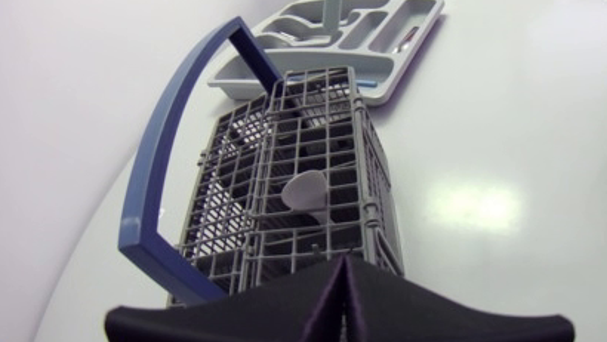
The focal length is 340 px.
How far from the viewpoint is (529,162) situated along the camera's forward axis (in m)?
0.275

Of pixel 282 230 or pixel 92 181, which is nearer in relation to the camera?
pixel 282 230

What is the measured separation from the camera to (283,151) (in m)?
0.254

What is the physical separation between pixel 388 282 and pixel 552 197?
0.265 meters

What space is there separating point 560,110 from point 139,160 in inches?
15.48

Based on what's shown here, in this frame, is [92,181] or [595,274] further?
[92,181]

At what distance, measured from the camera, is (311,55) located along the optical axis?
1.676ft

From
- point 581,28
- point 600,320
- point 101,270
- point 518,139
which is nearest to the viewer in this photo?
point 600,320

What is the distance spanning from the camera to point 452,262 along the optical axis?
0.257 meters

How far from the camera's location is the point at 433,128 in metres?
0.361

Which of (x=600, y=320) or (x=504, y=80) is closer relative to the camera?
(x=600, y=320)

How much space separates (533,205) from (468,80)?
19.9 centimetres

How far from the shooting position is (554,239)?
0.723 ft

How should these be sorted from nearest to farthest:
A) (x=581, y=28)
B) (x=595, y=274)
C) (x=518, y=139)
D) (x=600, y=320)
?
(x=600, y=320) < (x=595, y=274) < (x=518, y=139) < (x=581, y=28)

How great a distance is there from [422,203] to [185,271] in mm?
240

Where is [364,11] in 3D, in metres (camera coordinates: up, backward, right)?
(0.282, -0.535, 0.101)

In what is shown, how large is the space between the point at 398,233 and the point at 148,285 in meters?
0.344

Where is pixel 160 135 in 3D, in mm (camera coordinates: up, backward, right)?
(16, -144, -66)

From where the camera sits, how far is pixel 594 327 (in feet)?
0.524

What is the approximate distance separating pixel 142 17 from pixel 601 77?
0.906 metres

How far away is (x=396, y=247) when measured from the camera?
0.866ft

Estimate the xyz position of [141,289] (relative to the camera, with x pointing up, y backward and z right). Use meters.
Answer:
(-0.164, -0.416, -0.234)

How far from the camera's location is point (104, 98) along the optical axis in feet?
2.141
